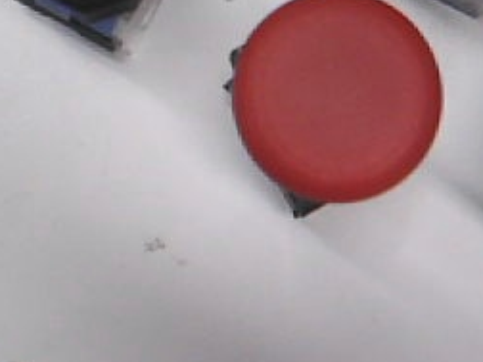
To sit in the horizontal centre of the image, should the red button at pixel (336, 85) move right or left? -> Left.
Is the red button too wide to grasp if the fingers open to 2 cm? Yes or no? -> Yes.
